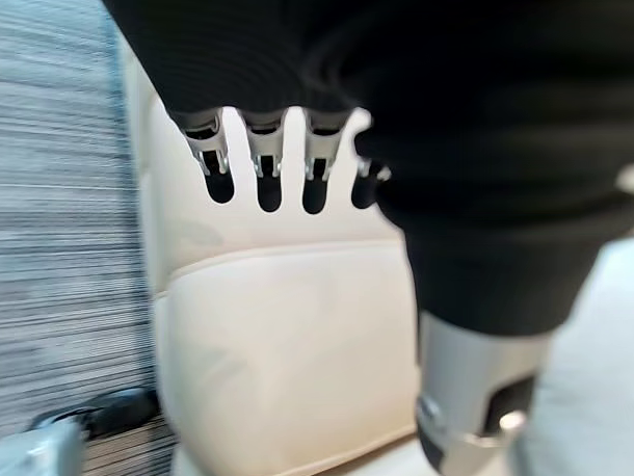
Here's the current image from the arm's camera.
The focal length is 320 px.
How far back from the lens is the spot at pixel (454, 410) in cm?
Answer:
about 7.4 centimeters
how much further back is the spot at pixel (14, 423) compared to the spot at pixel (286, 27)
In cm, please.
Answer:
about 39.8 centimeters
Distance of the spot at pixel (5, 305) from camera < 40 centimeters? (yes/no)
Answer:
no
How much further from the camera does the spot at pixel (335, 420) appear to be than the spot at pixel (447, 464) in cm?
Answer:
about 18.0 centimeters
Can you tell how far the spot at pixel (103, 343) is from the camera in cm?
Answer:
about 53.7 centimeters
Give the 3D distance separating the spot at pixel (103, 343) and the spot at pixel (447, 464). In cm, please.
Answer:
about 61.2 centimeters
